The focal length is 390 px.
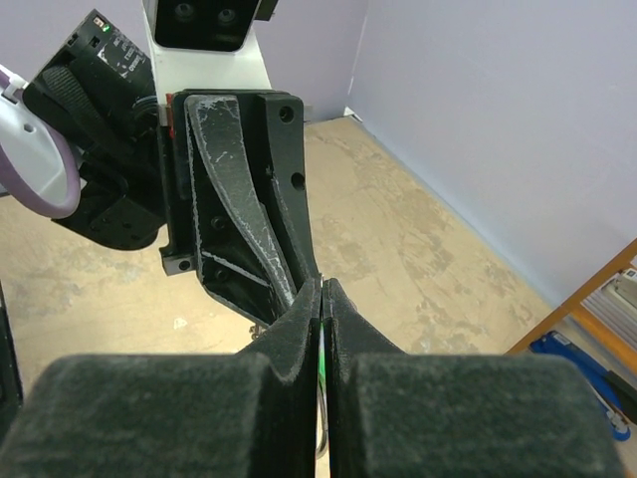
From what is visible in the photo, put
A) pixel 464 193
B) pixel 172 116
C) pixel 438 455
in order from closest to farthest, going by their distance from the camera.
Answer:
pixel 438 455 < pixel 172 116 < pixel 464 193

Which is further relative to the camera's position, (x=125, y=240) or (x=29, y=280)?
(x=29, y=280)

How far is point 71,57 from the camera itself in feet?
0.654

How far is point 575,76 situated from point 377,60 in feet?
1.351

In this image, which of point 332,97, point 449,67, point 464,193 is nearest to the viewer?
point 449,67

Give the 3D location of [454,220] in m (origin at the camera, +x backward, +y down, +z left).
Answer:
(-0.744, -0.045, -0.246)

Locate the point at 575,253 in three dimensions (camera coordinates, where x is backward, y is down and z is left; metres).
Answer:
(-0.614, 0.015, -0.398)

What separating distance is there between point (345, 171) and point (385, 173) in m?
0.084

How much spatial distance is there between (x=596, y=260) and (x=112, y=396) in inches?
27.83

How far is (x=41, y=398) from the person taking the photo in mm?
32

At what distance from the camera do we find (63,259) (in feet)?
1.819

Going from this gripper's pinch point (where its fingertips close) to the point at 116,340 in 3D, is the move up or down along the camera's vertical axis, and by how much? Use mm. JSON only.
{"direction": "down", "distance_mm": 106}

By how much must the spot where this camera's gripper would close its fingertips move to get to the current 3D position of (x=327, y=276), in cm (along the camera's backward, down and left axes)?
(-46.0, 3.4, -0.5)

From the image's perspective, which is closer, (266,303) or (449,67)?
(266,303)

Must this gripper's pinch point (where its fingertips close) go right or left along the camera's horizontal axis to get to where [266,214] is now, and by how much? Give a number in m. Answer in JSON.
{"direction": "left", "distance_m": 0.026}

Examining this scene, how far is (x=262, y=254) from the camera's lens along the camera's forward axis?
0.563 feet

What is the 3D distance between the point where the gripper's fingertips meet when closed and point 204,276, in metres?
0.086

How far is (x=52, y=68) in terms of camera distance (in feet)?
0.652

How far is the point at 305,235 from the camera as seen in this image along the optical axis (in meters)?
0.183

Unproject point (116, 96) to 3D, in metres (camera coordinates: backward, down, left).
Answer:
(-0.215, -0.082, 0.116)

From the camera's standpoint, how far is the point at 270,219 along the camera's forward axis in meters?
0.189

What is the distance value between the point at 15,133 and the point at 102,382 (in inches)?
9.58

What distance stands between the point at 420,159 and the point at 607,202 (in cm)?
35.7

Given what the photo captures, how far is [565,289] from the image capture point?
64.5 centimetres

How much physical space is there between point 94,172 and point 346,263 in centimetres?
43.3

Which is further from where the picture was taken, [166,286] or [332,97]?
[332,97]

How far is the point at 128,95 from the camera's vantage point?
217mm
